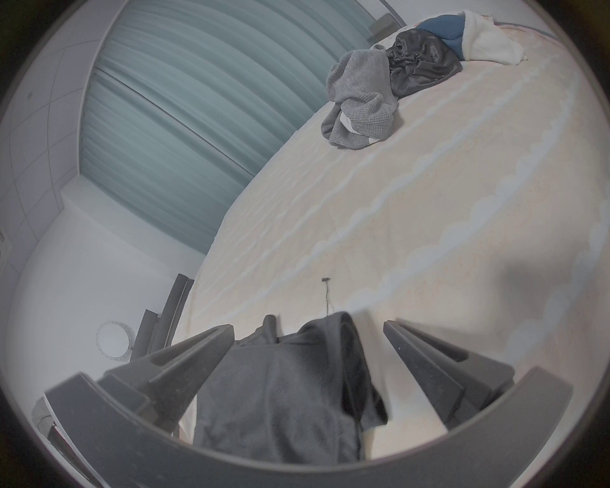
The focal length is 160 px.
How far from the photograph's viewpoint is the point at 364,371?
0.284ft

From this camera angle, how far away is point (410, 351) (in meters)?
0.06

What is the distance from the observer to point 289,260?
0.22 meters

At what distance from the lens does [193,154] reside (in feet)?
4.10

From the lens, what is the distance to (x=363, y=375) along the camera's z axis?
3.35 inches

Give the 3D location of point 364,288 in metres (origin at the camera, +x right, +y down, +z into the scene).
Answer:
(0.046, 0.034, 0.121)

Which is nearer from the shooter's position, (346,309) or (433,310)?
(433,310)

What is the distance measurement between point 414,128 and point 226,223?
3.497 feet

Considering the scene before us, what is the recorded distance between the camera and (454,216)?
90mm

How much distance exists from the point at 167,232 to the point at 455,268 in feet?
9.25

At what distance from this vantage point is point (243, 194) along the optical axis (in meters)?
1.09

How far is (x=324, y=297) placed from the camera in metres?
0.15

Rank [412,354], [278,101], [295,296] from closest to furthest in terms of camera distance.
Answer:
1. [412,354]
2. [295,296]
3. [278,101]

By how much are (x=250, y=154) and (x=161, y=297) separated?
2.30m

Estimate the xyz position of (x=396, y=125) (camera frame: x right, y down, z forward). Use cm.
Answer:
(13.3, -17.1, 18.6)

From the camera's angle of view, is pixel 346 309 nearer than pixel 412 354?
No

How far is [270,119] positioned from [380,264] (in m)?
1.44

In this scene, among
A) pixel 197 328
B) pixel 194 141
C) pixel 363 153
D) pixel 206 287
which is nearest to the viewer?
pixel 363 153

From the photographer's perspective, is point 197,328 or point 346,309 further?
point 197,328

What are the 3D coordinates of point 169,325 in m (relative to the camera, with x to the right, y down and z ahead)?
(-1.672, 0.994, 1.547)

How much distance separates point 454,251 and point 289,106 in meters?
1.44

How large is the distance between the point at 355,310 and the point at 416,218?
0.09m

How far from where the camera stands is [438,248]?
0.300ft
